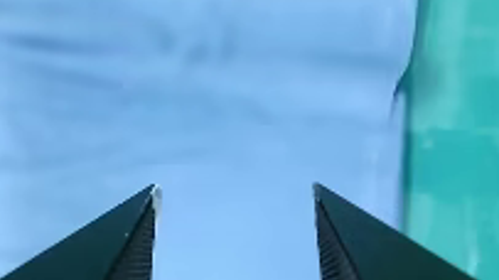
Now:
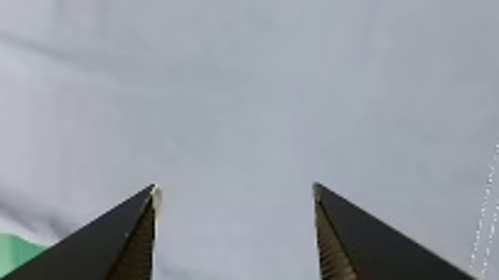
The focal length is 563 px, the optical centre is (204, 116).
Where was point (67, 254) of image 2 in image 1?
on the gripper
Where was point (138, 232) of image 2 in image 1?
on the gripper
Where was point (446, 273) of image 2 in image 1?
on the gripper
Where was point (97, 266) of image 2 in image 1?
on the gripper
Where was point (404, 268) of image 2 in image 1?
on the gripper
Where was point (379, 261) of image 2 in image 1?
on the gripper
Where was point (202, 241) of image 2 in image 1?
out of view
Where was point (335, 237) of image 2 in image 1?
on the gripper
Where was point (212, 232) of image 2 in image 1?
out of view
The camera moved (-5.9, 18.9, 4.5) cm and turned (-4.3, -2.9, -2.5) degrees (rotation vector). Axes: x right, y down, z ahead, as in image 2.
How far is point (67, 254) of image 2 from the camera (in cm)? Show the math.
In image 1: it moves with the camera, so can't triangulate
Depth ~ 12.0 cm
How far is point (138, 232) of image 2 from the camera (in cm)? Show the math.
In image 1: it moves with the camera, so can't triangulate
Depth ~ 14.3 cm
